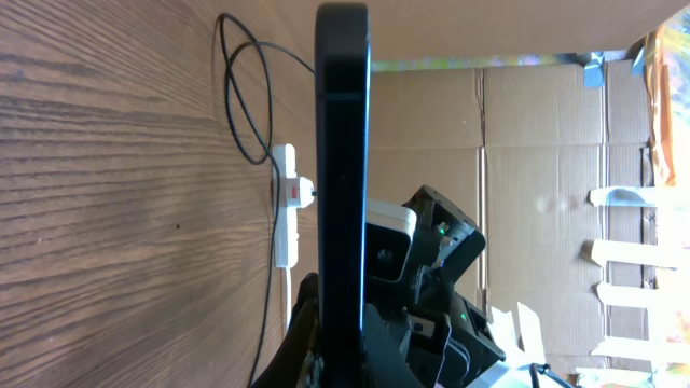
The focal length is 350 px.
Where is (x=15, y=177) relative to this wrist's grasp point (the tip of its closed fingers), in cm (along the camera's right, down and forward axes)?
(-16.7, -4.3, 8.1)

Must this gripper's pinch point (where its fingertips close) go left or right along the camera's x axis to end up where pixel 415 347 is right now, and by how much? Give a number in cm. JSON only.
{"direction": "right", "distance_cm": 4.6}

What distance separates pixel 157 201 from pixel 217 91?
0.528 feet

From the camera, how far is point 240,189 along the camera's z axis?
1.484ft

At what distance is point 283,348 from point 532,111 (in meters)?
1.007

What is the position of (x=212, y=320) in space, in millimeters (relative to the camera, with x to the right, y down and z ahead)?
(-142, 135, 373)

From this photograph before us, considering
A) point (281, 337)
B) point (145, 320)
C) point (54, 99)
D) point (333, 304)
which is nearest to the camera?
point (333, 304)

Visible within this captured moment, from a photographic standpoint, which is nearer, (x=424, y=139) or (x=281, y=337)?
(x=281, y=337)

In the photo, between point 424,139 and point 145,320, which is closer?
point 145,320

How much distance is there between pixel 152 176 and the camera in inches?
11.04

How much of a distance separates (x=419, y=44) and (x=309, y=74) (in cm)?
27.2

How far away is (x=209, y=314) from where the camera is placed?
0.365m

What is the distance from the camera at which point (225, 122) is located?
1.348ft

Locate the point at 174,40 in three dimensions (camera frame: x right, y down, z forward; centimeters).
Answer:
(-15.4, -13.9, 31.3)

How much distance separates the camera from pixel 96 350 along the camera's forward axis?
223 millimetres

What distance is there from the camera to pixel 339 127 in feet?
0.200

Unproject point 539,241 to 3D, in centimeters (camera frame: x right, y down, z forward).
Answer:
(50.6, 12.4, 91.1)

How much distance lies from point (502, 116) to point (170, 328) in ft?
2.937

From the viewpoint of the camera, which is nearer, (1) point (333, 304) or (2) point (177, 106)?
(1) point (333, 304)

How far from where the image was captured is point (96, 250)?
0.224m

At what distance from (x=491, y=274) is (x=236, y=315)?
721 millimetres

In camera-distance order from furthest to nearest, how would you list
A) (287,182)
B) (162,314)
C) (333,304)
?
(287,182)
(162,314)
(333,304)

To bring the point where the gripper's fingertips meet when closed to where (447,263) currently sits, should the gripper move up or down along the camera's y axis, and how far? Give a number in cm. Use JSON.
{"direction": "down", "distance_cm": 2.4}

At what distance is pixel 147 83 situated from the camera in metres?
0.276

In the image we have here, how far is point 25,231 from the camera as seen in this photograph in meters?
0.180

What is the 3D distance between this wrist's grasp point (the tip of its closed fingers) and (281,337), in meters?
0.564

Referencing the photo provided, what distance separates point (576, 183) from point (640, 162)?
0.530 feet
